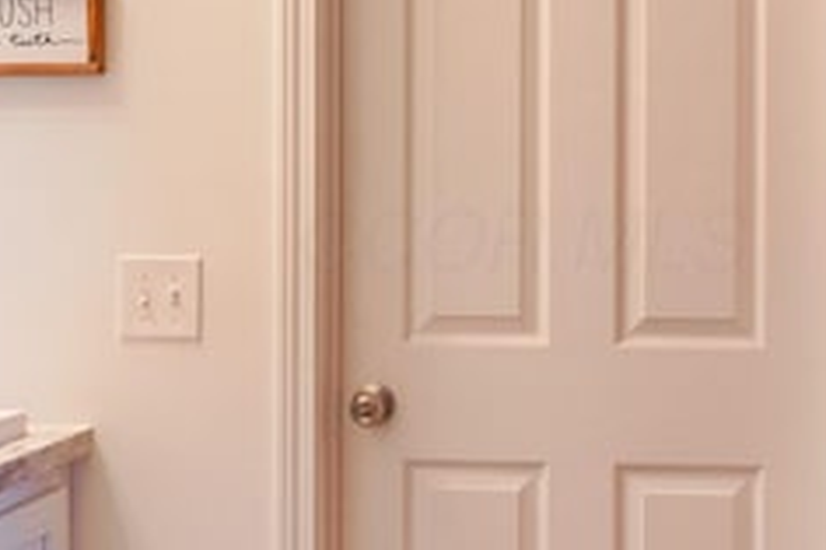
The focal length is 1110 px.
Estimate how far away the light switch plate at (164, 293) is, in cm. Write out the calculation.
Opposite edges: (159, 255), (159, 342)
Physical span ≈ 12.6 cm
Span in the image = 342 - 255 = 87 px
Distance = focal length · physical span / span in the image = 1110 · 12.6 / 87 = 160.8 cm
